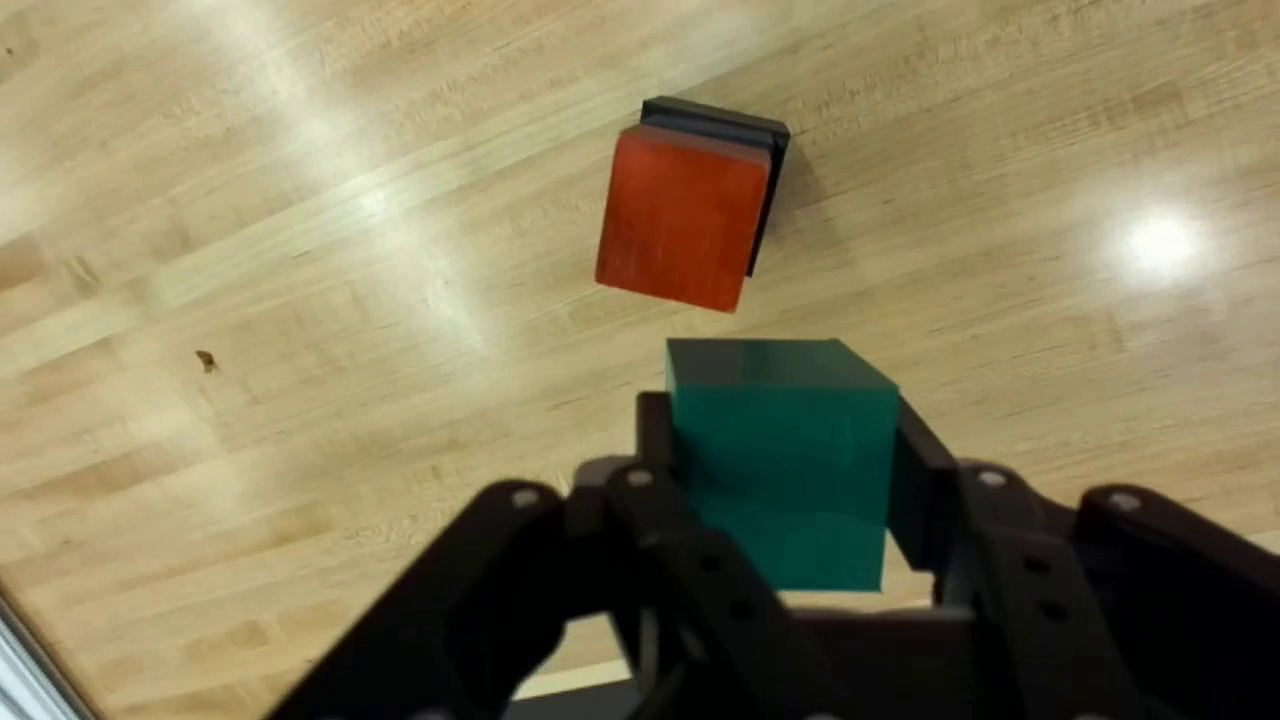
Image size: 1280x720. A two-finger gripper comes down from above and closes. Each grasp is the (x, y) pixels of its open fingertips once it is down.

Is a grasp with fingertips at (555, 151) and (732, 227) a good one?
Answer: No

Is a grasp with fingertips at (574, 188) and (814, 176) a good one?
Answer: Yes

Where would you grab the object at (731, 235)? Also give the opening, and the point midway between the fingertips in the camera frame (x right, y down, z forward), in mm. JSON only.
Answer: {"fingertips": [[592, 188], [786, 232]], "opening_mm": 71, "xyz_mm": [17, -54, 263]}

